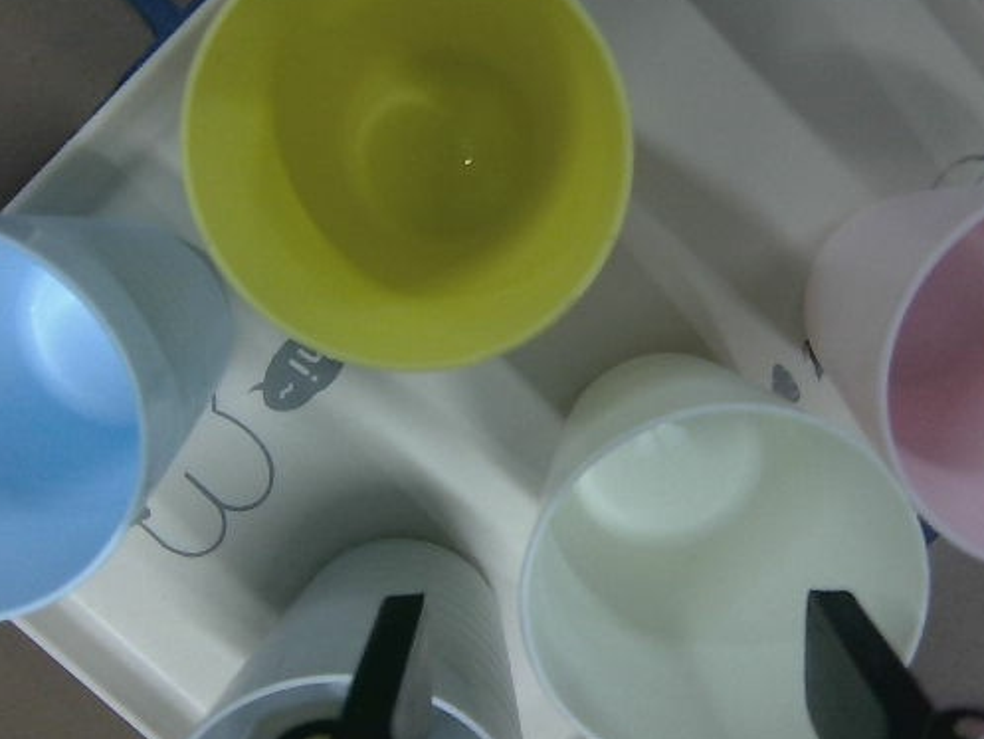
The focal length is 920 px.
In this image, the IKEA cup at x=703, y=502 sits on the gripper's right.
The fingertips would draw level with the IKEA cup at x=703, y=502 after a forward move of 9 cm.
